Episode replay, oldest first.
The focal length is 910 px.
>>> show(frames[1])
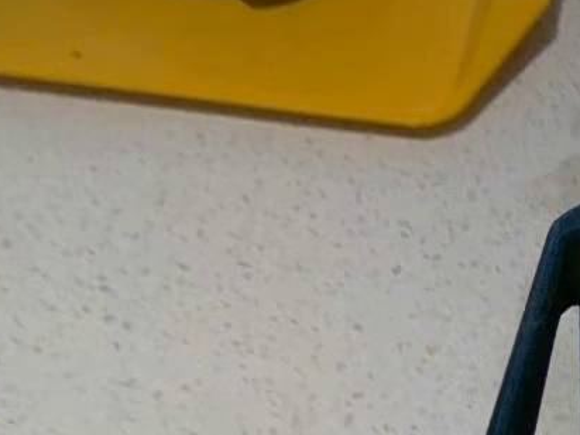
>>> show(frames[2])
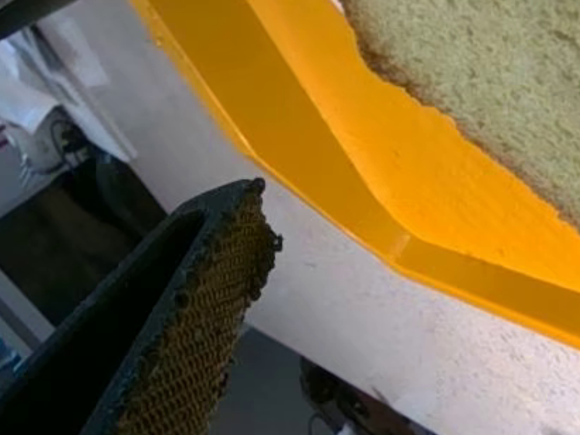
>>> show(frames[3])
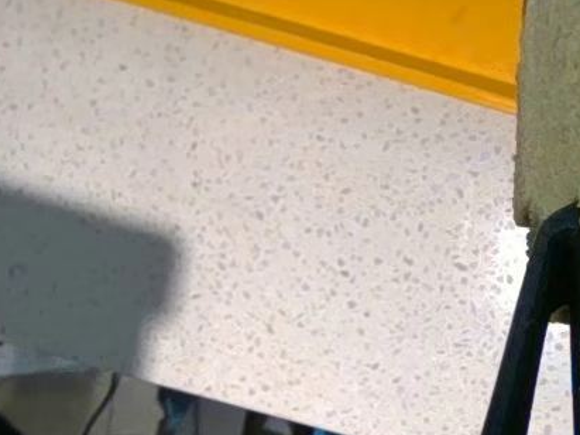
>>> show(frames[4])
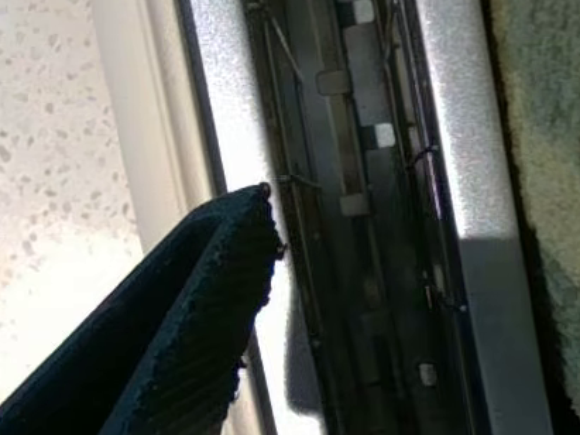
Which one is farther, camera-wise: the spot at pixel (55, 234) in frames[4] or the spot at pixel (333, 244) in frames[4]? The spot at pixel (55, 234) in frames[4]
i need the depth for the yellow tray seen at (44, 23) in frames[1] ~48.8 centimetres
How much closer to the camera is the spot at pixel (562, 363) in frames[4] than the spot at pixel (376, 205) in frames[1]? 23.3 centimetres
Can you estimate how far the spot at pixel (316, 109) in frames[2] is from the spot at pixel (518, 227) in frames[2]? ~11.3 centimetres
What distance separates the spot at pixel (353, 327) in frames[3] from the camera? ~43.1 centimetres
